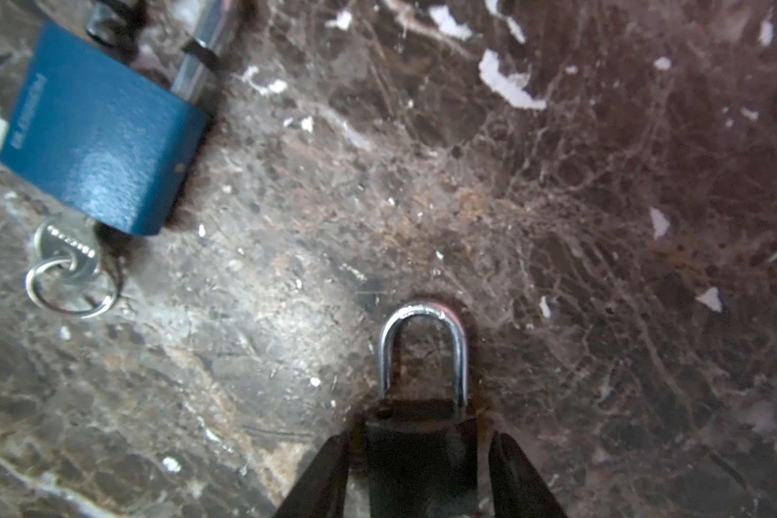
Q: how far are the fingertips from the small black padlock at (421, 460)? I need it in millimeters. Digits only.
9
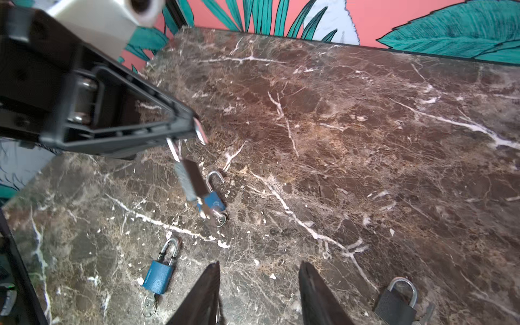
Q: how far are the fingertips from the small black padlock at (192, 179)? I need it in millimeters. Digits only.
68
